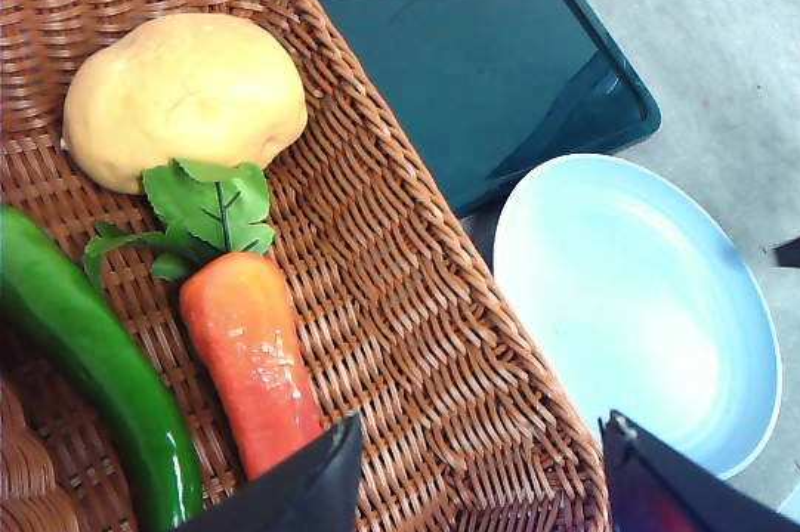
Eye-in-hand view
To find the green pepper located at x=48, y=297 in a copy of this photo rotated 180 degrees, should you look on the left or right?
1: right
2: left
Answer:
1
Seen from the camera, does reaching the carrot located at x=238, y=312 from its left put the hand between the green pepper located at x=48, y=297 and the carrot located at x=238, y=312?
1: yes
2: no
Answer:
1
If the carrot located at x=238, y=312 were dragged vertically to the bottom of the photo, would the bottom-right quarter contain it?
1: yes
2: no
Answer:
2
